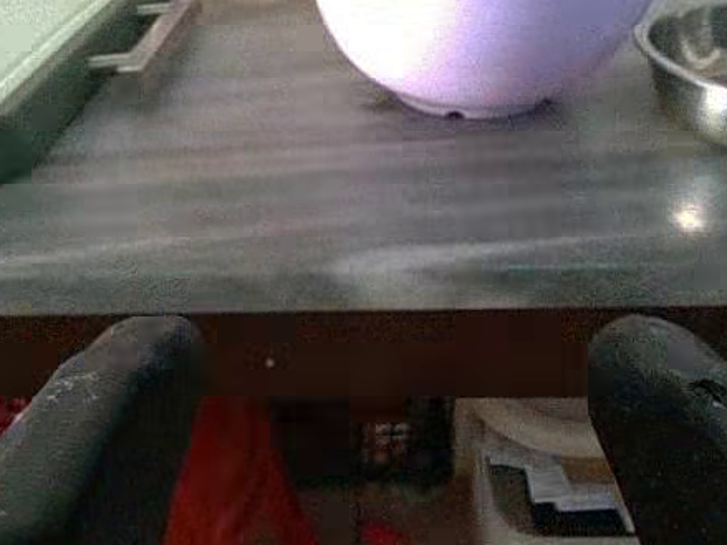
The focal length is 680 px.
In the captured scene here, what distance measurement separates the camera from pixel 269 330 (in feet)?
0.65

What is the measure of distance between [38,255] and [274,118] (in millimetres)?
118

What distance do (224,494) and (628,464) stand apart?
446mm

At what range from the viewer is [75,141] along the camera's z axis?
0.27 metres

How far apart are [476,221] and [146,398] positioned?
0.15m

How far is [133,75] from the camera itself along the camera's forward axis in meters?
0.29

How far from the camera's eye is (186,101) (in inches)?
11.99

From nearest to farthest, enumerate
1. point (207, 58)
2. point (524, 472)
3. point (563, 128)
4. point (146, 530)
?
point (146, 530)
point (563, 128)
point (207, 58)
point (524, 472)

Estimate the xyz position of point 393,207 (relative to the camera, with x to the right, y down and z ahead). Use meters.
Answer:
(0.010, -0.021, 0.223)

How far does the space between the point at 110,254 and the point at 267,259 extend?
49 millimetres

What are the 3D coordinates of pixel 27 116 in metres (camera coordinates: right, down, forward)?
(-0.125, -0.058, 0.251)

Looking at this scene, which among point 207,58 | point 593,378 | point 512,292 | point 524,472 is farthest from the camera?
point 524,472

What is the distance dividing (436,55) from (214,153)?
9.0 cm

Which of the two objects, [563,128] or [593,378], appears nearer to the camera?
[593,378]

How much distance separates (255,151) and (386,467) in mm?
806

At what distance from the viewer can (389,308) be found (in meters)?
0.19

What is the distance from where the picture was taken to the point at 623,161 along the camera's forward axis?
24.3 centimetres

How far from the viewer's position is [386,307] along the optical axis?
19.4 cm

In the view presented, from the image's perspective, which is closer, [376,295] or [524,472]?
[376,295]

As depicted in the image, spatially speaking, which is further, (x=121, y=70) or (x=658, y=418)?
(x=121, y=70)

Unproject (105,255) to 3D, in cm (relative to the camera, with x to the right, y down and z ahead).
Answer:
(-7.9, -0.5, 20.5)

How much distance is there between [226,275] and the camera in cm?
19.5

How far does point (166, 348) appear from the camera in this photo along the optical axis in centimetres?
8.6
